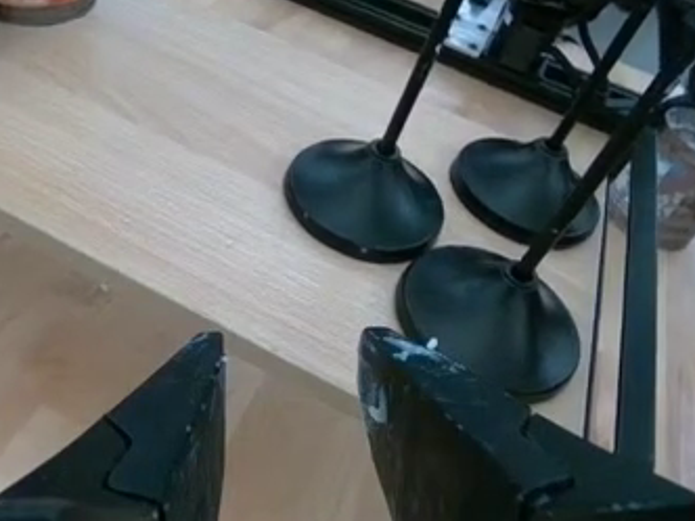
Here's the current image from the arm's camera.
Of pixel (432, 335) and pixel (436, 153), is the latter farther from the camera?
Yes.
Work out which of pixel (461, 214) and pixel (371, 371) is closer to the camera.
The closer one is pixel (371, 371).
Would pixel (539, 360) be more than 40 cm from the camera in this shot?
No.
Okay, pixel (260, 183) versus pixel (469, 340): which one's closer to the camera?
The nearer one is pixel (469, 340).
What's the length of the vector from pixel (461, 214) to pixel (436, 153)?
I'd say 4.2 cm.
